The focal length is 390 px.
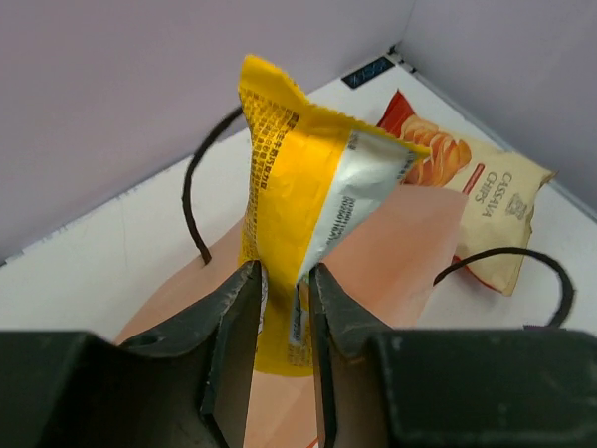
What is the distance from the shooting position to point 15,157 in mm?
395

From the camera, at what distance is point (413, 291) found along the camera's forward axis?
0.748 feet

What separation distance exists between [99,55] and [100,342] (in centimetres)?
41.4

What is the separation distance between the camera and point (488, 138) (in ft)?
2.087

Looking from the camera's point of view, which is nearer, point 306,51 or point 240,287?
point 240,287

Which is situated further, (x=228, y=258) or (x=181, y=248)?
(x=181, y=248)

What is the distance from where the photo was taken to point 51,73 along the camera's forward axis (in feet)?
1.167

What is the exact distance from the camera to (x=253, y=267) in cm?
13.6

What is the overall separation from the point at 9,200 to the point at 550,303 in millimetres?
671

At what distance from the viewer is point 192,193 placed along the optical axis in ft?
1.790

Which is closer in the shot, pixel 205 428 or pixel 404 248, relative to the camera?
pixel 205 428

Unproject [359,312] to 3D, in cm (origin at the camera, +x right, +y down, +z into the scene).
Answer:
(1.5, 2.1, 9.5)

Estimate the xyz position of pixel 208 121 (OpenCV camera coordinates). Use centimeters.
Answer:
(-12.8, -14.5, 55.6)

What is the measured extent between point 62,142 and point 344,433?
0.461 meters

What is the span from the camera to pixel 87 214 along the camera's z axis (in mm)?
518

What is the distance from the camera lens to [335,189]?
0.117 m

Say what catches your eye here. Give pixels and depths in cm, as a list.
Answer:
- yellow packet [297, 204]: 12.2 cm

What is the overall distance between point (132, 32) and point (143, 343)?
0.396 metres
